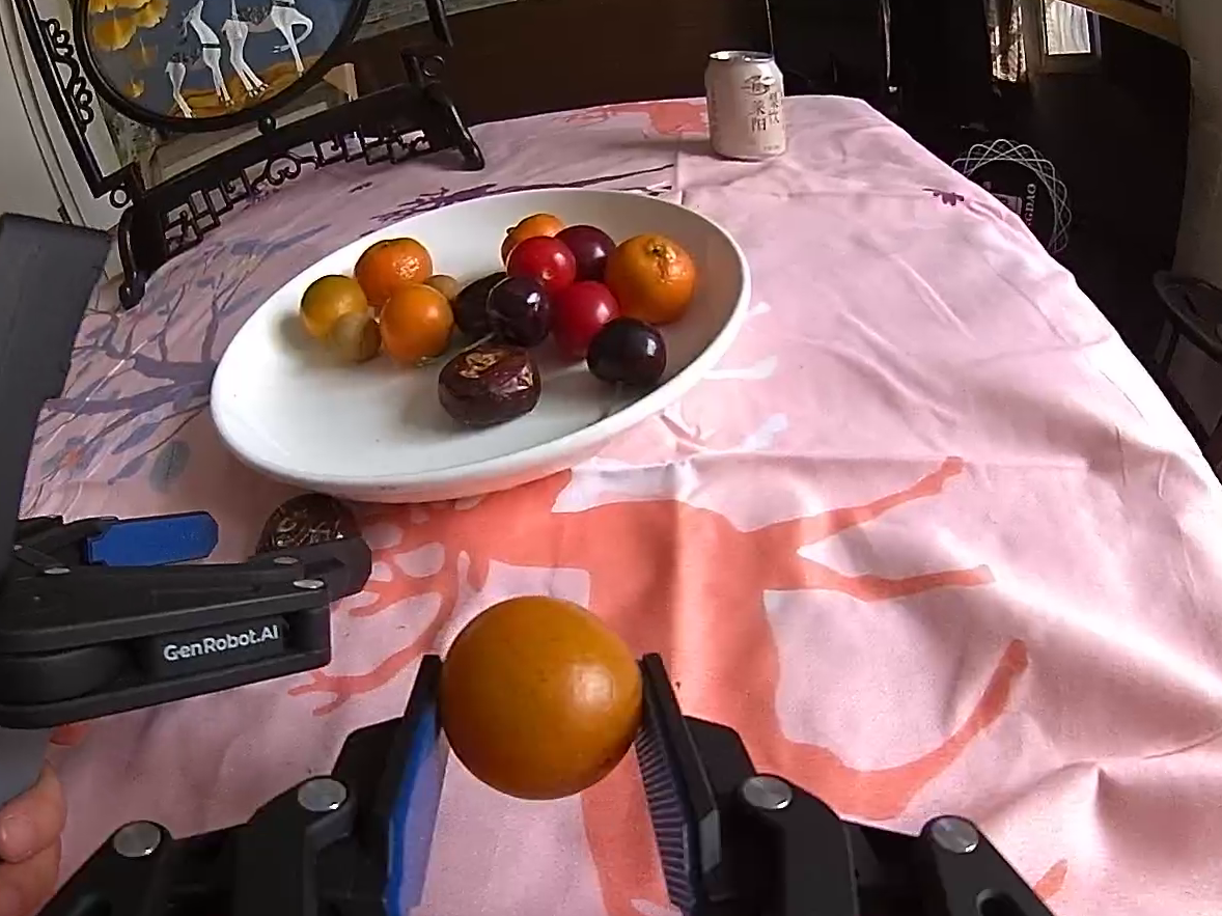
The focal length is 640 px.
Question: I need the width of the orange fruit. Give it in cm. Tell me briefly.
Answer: Probably around 3.6 cm.

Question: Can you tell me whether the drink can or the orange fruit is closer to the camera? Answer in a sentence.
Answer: The orange fruit is in front.

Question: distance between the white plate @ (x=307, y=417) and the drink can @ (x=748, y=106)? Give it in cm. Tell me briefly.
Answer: approx 40.7 cm

